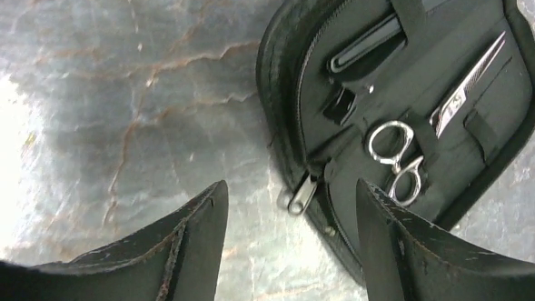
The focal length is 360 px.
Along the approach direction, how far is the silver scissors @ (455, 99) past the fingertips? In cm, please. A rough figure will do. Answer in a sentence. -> The gripper's remaining advance to be level with the silver scissors @ (455, 99) is 9 centimeters.
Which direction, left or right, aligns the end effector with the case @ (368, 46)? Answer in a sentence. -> Relative to the end effector, the case @ (368, 46) falls on the right.
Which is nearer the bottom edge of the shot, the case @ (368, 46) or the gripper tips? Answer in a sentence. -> The gripper tips are nearer the bottom of the shot than the case @ (368, 46).
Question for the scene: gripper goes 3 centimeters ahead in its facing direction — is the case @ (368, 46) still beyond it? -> Yes
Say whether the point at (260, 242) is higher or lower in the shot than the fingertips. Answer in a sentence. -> The point at (260, 242) is lower in the shot.
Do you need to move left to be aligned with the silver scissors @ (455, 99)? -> No
